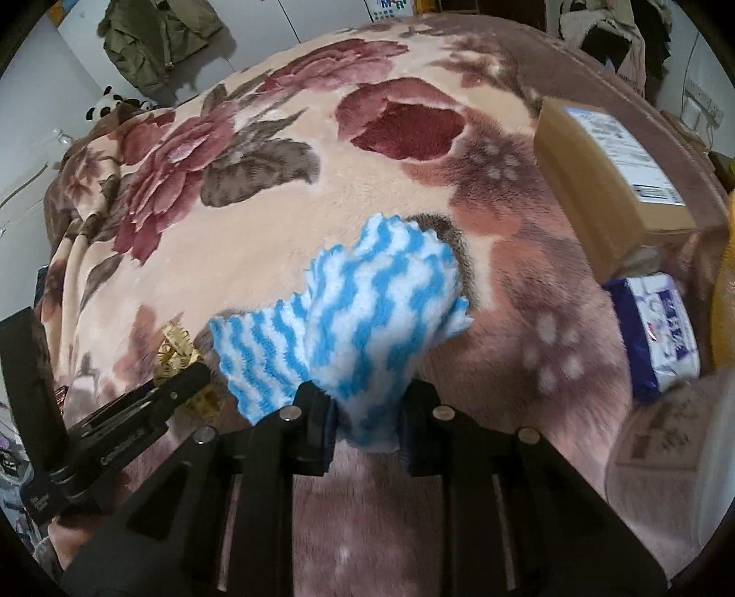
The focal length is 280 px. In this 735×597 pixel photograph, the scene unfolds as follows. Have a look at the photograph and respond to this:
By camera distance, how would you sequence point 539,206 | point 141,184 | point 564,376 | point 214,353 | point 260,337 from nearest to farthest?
point 260,337, point 564,376, point 539,206, point 214,353, point 141,184

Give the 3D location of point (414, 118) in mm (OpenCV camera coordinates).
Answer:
(62, -213, 294)

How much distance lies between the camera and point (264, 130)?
415 mm

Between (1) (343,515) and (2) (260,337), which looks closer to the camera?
(2) (260,337)

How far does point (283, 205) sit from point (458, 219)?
18.5cm

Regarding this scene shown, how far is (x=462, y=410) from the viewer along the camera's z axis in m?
0.164

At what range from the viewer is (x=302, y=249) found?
25.3cm

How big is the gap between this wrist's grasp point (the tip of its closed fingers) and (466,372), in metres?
0.082

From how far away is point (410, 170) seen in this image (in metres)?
0.256

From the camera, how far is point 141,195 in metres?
0.552

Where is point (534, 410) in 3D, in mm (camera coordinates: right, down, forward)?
(111, 76, 147)

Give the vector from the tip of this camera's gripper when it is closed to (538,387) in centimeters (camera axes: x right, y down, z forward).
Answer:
(11.3, 2.5, 2.3)

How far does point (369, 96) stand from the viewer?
0.359 metres

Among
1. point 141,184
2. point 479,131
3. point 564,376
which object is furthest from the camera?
point 141,184

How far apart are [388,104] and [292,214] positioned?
0.701 feet

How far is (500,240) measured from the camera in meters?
0.202

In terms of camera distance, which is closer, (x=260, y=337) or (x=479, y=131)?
(x=260, y=337)

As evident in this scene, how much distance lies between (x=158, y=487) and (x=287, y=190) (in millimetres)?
308

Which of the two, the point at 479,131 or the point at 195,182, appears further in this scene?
the point at 195,182

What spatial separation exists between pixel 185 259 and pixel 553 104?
1.597 ft

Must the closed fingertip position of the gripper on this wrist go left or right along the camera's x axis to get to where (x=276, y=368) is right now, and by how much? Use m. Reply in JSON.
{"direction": "left", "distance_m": 0.038}

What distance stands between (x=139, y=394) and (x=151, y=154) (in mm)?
860

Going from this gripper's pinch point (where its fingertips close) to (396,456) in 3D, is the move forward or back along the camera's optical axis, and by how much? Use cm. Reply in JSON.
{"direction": "forward", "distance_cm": 3.9}

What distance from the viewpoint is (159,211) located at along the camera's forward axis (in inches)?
18.46

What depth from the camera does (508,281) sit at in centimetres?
18.6

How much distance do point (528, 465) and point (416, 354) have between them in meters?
0.051

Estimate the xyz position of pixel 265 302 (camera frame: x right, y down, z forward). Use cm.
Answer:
(-8.5, 0.8, 23.6)
